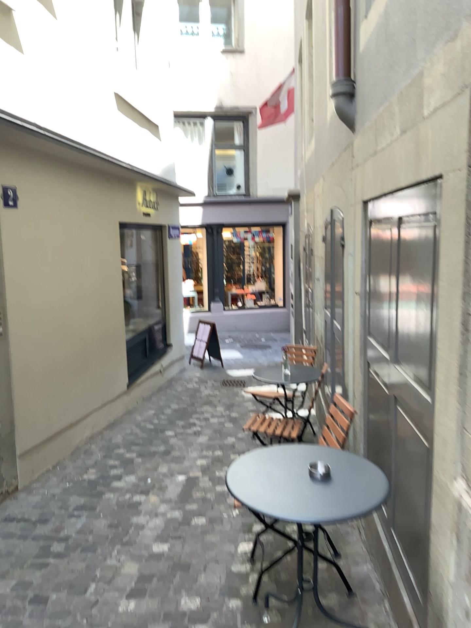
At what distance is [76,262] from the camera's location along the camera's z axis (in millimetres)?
4781

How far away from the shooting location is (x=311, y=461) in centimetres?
199

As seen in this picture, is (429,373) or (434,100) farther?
(429,373)

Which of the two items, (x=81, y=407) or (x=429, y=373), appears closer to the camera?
(x=429, y=373)

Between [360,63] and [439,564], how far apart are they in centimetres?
232

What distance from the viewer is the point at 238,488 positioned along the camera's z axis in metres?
1.85

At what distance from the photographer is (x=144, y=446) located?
4801mm

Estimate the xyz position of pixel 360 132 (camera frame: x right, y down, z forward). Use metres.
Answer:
(0.65, -0.94, 2.75)

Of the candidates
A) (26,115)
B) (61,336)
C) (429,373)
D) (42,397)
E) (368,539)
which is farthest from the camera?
(61,336)

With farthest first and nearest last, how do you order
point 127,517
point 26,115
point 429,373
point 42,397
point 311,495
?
point 42,397
point 26,115
point 127,517
point 311,495
point 429,373

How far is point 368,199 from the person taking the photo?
2594 millimetres

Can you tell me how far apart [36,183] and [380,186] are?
2.76 m

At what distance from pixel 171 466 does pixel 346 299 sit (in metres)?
2.08

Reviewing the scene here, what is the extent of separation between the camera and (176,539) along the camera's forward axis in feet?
10.0

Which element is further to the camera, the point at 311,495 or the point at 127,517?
the point at 127,517

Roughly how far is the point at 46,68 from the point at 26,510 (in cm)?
335

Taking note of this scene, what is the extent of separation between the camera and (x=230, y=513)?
133 inches

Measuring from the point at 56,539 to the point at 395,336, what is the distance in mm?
2283

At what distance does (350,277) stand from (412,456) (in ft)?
4.51

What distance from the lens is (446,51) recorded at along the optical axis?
1457 mm

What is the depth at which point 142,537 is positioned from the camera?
122 inches

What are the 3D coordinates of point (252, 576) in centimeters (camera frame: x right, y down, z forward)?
(8, 132, 262)

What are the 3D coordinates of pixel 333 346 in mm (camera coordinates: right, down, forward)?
(849, 295, 4594)
